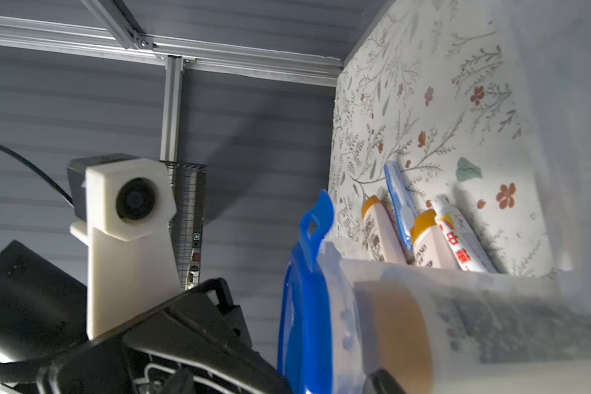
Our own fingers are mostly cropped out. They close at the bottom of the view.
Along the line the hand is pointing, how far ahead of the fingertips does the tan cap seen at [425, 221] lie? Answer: Around 17.1 cm to go.
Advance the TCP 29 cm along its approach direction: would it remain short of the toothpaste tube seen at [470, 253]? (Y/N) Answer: N
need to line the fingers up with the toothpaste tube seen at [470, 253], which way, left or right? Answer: Hmm, right.
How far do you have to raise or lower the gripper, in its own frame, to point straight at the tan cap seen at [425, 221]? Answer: For the arm to point straight at the tan cap seen at [425, 221], its up/down shift in the gripper's own frame is 4.2 cm down.
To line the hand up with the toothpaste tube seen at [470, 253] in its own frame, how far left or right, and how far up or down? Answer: Move the gripper 12.8 cm right and 3.9 cm down.
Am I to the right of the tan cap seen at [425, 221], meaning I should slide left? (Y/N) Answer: N
